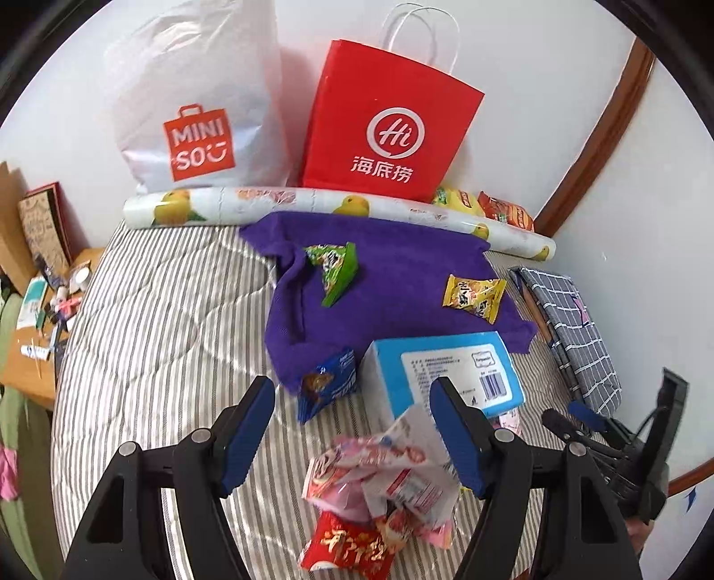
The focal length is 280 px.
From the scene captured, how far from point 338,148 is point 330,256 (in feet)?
0.581

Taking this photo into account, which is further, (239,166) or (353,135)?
(353,135)

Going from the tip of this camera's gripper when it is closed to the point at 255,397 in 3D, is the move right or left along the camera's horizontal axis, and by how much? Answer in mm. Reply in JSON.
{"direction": "left", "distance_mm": 35}

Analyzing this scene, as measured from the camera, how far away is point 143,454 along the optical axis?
0.198 ft

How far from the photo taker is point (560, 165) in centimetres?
49.6

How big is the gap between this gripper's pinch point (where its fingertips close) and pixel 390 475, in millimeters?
82

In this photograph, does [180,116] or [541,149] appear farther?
[541,149]

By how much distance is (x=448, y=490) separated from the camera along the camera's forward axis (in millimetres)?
151

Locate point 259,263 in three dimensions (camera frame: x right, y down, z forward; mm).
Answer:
(-113, -58, 321)

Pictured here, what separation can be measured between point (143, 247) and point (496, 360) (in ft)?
1.461

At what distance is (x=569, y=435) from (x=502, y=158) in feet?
1.907

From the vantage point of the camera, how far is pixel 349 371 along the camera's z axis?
22.9cm

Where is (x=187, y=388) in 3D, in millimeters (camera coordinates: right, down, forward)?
(-148, 71, 208)

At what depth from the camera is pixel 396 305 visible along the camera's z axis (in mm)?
331

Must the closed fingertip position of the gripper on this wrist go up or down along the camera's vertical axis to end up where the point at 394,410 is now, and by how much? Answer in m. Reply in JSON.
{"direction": "down", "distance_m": 0.040}

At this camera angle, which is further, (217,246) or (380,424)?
(217,246)

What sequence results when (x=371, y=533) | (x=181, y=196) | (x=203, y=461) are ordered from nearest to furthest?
(x=203, y=461) → (x=371, y=533) → (x=181, y=196)

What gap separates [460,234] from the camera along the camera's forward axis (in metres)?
0.428

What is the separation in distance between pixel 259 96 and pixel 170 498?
1.337 feet

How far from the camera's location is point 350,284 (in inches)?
13.02

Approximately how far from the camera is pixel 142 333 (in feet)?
0.727

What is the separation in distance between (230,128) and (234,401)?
30.4cm

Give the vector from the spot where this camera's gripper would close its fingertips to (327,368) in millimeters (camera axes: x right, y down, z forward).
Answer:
(-19, 13, 88)

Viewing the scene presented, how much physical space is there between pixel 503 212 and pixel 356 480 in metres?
0.618

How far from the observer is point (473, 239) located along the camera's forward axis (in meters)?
0.425

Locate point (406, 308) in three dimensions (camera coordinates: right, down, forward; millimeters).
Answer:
(67, -1, 332)

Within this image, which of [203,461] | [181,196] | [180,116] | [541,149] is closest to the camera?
[203,461]
